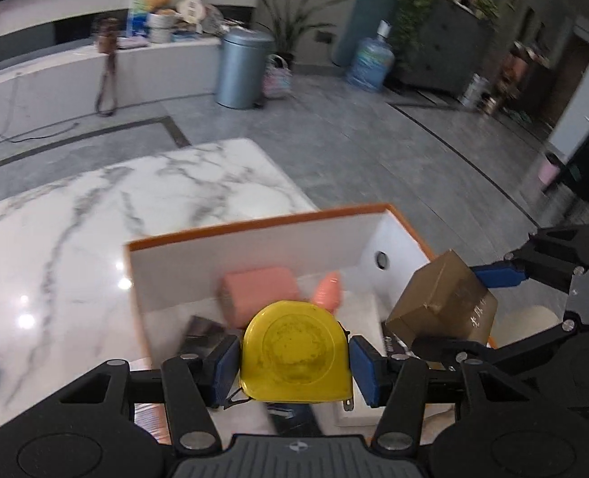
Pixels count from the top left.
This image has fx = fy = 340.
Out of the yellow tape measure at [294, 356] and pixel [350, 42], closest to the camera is the yellow tape measure at [294, 356].
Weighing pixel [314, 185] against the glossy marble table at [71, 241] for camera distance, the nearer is the glossy marble table at [71, 241].
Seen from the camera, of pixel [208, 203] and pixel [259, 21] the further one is pixel [259, 21].
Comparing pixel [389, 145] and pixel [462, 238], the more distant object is pixel [389, 145].
